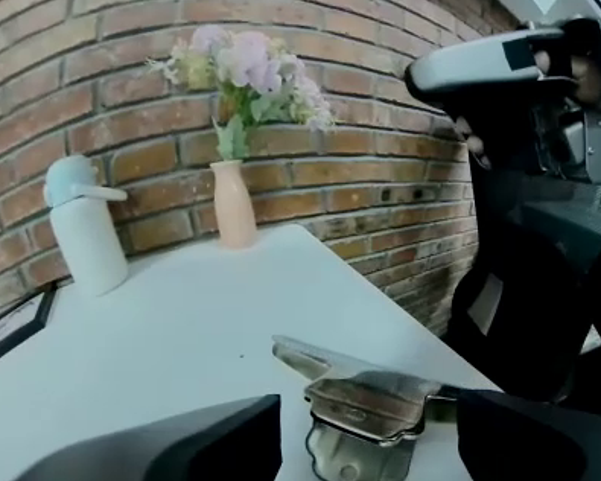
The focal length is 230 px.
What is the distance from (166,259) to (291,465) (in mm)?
363

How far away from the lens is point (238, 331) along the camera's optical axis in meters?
0.197

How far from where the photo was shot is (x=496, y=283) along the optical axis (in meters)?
0.396

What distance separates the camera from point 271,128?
40.7cm

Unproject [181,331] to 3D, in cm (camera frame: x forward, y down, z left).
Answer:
(20.7, 7.9, 11.5)

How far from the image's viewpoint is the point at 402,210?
0.556m

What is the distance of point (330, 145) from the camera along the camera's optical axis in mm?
448

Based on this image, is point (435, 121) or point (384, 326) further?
point (435, 121)

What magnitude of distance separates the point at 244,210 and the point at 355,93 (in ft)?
1.025

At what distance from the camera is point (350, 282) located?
0.813ft

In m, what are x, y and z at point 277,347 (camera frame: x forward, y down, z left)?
(0.167, 0.080, 0.020)

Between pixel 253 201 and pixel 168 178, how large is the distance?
0.486 feet

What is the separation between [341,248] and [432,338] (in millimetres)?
386

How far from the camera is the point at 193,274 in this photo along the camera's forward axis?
0.311 metres

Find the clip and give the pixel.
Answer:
[362,425]

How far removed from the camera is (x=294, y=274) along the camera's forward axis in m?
0.279

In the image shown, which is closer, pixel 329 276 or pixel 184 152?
pixel 329 276
